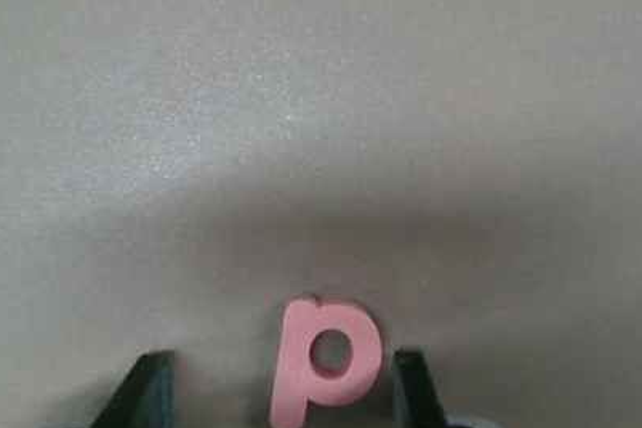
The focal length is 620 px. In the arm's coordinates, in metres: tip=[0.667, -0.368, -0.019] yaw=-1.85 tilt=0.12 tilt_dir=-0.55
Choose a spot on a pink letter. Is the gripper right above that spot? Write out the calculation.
Pink letter: at (300, 383)
Spot straight below the gripper: (281, 381)
Gap right in the picture ≈ 0.005 m
Gap up in the picture ≈ 0.004 m
Picture right, in the arm's axes = (cos(yaw), sin(yaw)) = (cos(-1.85), sin(-1.85)) = (-0.276, -0.961)
Picture up, in the arm's axes = (-sin(yaw), cos(yaw)) = (0.961, -0.276)
Move = gap right * picture right + gap up * picture up = 0.005 * (-0.276, -0.961) + 0.004 * (0.961, -0.276) = (0.002, -0.006) m
New position = tip + move = (0.667, -0.368) + (0.002, -0.006) = (0.669, -0.374) m
Length of the move = sqrt(0.002^2 + (-0.006)^2) = 0.006 m
Lined up (within 0.02 m)? 0.006 < 0.02, so yes
